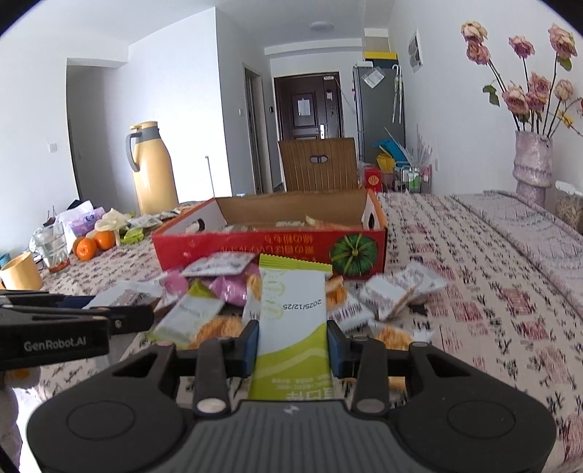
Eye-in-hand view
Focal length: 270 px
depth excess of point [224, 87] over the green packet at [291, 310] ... 7.7ft
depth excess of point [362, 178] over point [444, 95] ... 2.2ft
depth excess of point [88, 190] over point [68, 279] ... 9.3ft
